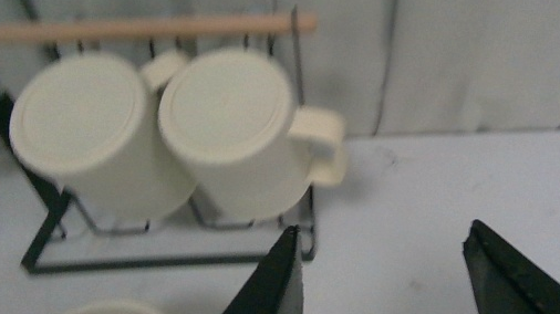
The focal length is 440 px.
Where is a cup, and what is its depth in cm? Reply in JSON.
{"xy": [255, 147], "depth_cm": 24.2}
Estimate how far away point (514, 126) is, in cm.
44.1
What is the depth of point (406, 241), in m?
0.38
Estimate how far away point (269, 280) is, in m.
0.08
